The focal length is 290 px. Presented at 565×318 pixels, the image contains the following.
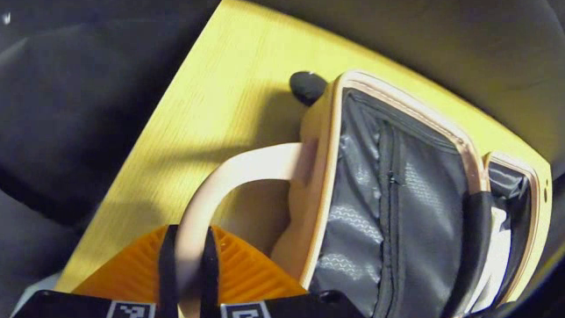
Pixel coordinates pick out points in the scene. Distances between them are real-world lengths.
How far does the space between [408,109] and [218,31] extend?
9.99 inches

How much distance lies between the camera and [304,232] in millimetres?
161

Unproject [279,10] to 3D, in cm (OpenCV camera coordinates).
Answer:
(0.9, -24.4, 36.3)

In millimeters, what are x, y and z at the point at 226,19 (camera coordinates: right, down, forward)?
(-67, -213, 333)

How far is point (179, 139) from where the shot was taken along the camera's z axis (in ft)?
0.802

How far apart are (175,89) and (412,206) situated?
0.880ft

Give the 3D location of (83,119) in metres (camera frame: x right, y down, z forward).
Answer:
(-0.260, -0.050, 0.301)

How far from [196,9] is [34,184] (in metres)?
0.371

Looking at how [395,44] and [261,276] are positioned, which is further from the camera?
[395,44]

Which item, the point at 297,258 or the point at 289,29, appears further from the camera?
the point at 289,29

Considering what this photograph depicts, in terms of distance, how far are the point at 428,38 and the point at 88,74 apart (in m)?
0.494

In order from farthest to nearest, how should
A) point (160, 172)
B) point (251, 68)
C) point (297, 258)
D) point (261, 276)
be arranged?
1. point (251, 68)
2. point (160, 172)
3. point (297, 258)
4. point (261, 276)

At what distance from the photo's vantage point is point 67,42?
28.5cm

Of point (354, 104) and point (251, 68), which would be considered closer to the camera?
point (354, 104)

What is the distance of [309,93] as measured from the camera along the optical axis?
0.330 meters

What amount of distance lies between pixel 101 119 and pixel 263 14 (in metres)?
0.289

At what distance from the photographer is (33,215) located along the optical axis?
238 millimetres

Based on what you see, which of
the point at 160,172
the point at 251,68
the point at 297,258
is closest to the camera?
the point at 297,258

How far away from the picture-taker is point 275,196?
247 millimetres

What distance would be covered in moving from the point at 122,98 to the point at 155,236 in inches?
11.59

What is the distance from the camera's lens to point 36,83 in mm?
266

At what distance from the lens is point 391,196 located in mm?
231

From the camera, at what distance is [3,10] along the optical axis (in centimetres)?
16.8
